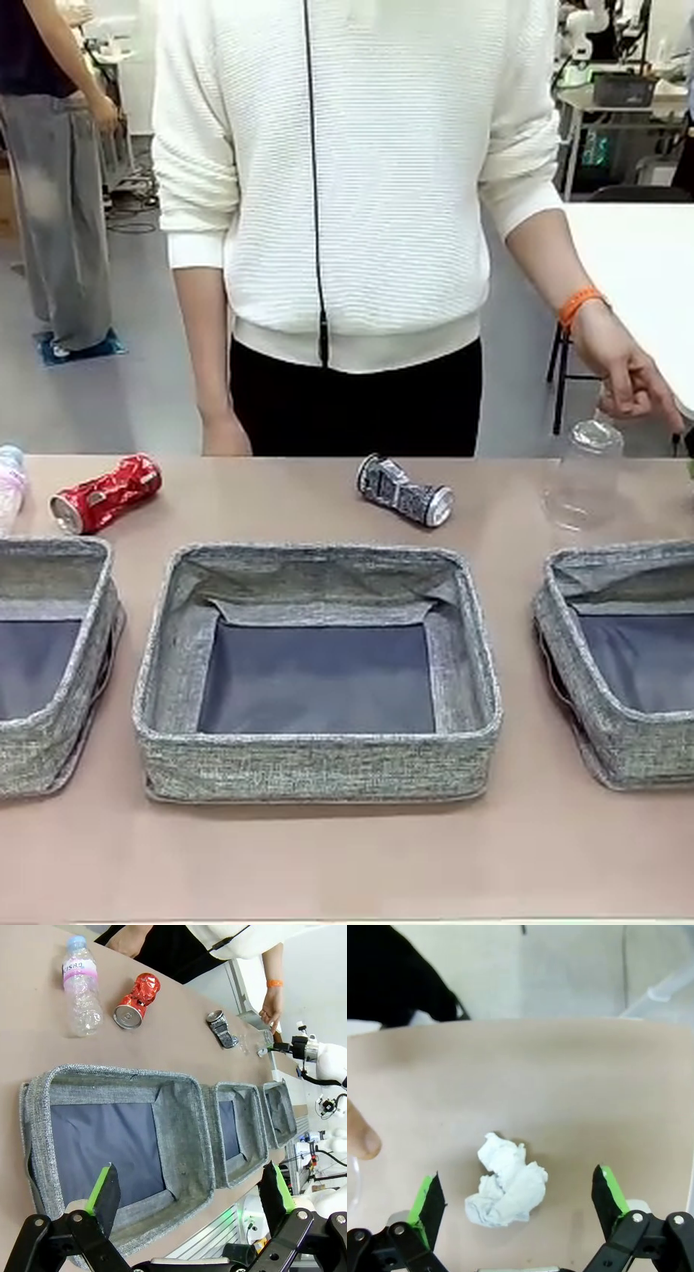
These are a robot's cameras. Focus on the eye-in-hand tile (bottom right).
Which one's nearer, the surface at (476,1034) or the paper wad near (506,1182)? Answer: the paper wad near (506,1182)
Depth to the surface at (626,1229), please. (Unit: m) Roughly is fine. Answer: approx. 0.09 meters
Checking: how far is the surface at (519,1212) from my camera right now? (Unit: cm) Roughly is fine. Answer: approx. 16 centimeters
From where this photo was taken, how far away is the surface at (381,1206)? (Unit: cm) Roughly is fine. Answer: approx. 19 centimeters
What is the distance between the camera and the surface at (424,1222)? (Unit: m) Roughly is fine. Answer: approx. 0.10 meters
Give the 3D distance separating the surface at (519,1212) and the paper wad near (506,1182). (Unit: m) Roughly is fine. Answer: approx. 0.02 meters
